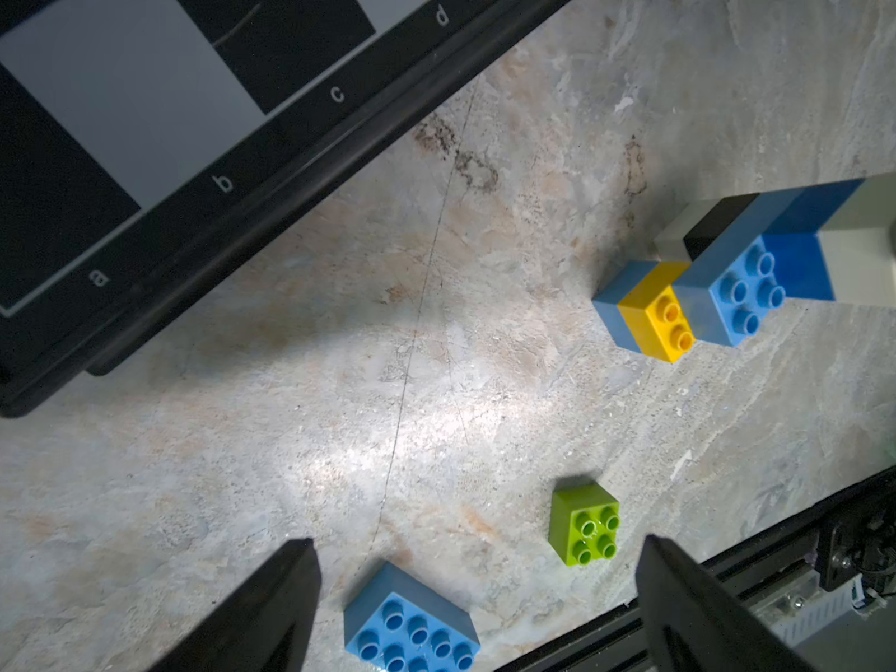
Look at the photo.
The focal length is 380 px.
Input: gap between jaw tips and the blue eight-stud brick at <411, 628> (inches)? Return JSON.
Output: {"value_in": 4.4}
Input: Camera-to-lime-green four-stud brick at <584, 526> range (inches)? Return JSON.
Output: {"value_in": 7.9}
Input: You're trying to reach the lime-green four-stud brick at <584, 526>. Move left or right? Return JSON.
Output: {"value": "right"}
